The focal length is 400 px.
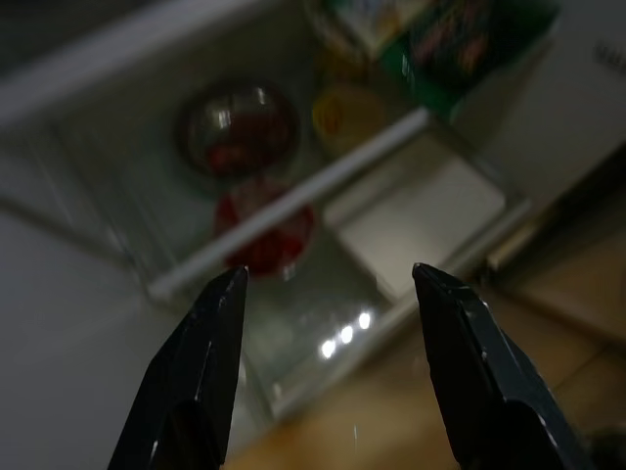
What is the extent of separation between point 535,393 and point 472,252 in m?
0.510

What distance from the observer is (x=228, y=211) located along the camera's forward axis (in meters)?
0.513

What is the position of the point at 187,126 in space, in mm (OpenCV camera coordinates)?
(-170, -141, 526)

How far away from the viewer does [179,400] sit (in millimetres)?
66

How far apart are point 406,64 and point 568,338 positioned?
73.4 centimetres

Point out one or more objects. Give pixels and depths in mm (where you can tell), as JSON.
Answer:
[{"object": "red bowl", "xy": [272, 253], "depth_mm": 493}, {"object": "clear covered bowl", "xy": [238, 128]}]

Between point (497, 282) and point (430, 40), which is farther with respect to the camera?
point (497, 282)

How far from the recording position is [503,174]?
55.7 centimetres

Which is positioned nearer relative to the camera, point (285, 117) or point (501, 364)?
point (501, 364)

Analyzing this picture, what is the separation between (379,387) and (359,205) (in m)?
0.433

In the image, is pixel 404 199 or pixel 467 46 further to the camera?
pixel 404 199

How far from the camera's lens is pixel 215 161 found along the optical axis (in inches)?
21.07

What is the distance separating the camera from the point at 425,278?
10.4 cm

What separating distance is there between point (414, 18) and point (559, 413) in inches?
14.60

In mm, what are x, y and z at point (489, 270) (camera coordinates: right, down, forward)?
(352, 76, 810)

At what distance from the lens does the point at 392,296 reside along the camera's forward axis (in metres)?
0.478

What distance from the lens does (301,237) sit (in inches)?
19.45

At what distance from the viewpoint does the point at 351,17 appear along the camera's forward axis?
1.167 ft
